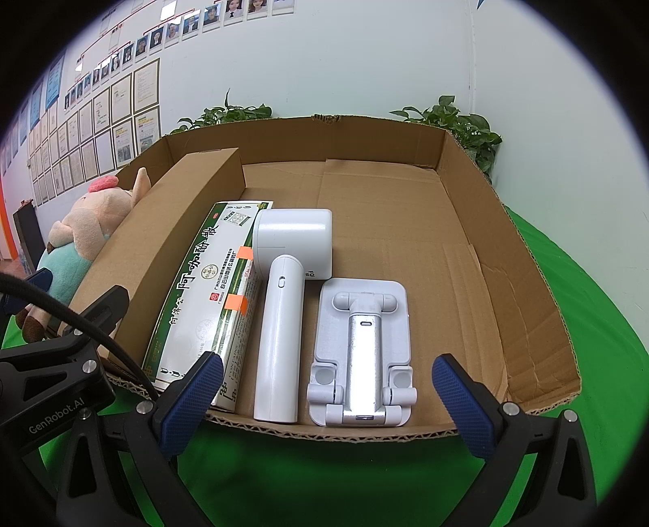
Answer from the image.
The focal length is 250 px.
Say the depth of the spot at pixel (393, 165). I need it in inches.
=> Approximately 12.9 in.
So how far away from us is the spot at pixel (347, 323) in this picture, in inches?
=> Approximately 6.6 in.
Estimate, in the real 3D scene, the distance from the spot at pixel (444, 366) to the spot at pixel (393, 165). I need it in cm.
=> Approximately 31.3 cm.
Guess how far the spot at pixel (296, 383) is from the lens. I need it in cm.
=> Approximately 13.6 cm.
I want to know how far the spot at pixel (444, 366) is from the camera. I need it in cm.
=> Approximately 9.3 cm.
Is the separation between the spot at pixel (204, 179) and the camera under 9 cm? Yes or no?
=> No.
